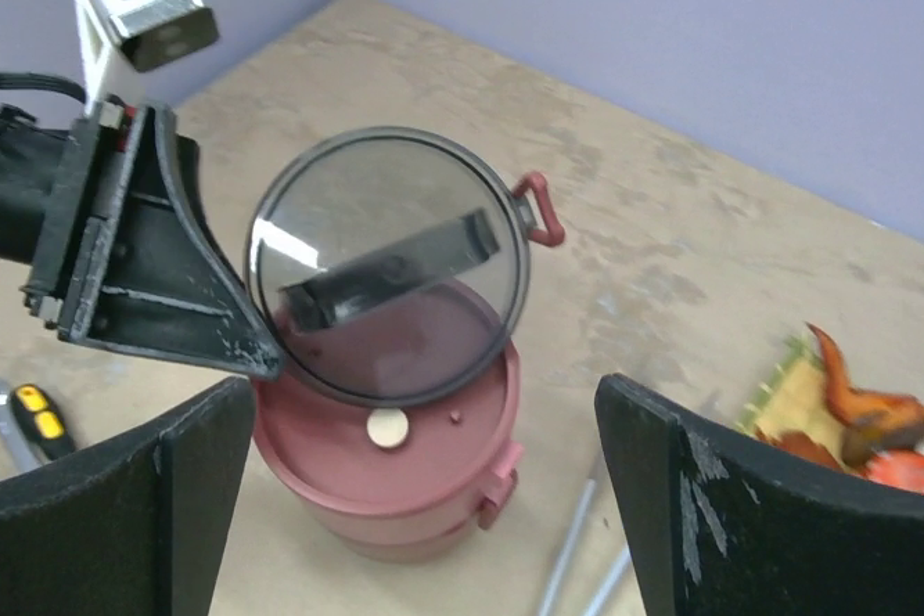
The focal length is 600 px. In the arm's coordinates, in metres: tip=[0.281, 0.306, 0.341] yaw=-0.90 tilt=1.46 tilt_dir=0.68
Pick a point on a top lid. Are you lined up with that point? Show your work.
Top lid: pixel (387, 242)
Where the gripper would land if lowered straight down: below the image
Error right in the image ≈ -0.026 m
Error up in the image ≈ 0.130 m
Image right, in the arm's axes = (cos(yaw), sin(yaw)) = (cos(-0.90), sin(-0.90)) = (0.622, -0.783)
Image up, in the arm's axes = (-sin(yaw), cos(yaw)) = (0.783, 0.622)
Move = error right × image right + error up × image up = -0.026 × (0.622, -0.783) + 0.130 × (0.783, 0.622) = (0.086, 0.101) m
New position = tip + move = (0.281, 0.306) + (0.086, 0.101) = (0.367, 0.407) m
Distance to move = √(0.086² + 0.101²) = 0.133 m
Lined up (within 0.02 m)? 0.133 ≥ 0.02, so no
